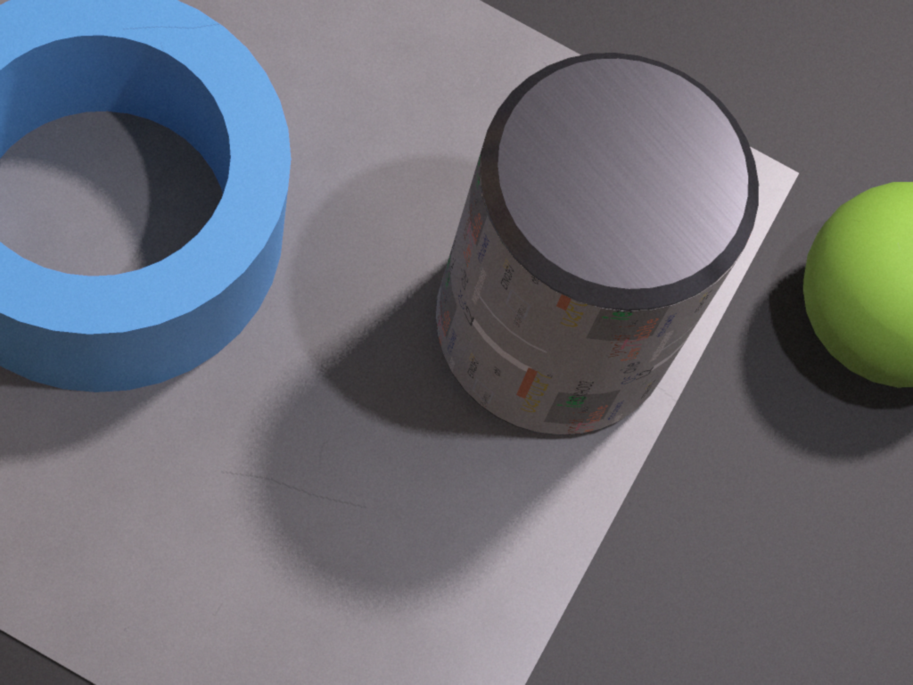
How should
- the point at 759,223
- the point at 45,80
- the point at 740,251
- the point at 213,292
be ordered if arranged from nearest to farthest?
the point at 740,251, the point at 213,292, the point at 45,80, the point at 759,223

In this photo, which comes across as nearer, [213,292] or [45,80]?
[213,292]

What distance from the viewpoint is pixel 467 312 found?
0.58 metres

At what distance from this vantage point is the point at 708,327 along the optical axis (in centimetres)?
63.8

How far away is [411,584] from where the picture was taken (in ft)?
1.96

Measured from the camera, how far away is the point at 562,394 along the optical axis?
1.908 feet

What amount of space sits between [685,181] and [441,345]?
116mm

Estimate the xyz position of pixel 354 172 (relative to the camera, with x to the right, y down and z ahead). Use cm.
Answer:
(-3.2, -5.3, 64.2)

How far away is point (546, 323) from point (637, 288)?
0.105 ft

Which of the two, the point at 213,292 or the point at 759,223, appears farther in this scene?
the point at 759,223

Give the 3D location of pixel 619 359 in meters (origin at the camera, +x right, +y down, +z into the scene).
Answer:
(0.044, 0.005, 0.556)

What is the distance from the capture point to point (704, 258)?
0.52 m

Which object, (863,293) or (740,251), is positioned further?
(863,293)

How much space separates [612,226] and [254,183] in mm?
116

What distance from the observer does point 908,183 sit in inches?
24.17

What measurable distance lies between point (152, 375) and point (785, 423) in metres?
0.19

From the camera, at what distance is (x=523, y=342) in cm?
55.8

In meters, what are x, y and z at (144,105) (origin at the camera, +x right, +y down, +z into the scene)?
(-0.096, -0.073, 0.632)

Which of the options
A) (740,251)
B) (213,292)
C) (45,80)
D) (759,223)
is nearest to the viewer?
(740,251)

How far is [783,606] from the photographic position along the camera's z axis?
61.0 cm

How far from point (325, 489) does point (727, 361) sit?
132 mm

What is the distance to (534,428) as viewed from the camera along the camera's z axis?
611mm

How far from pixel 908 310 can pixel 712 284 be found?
3.62 inches
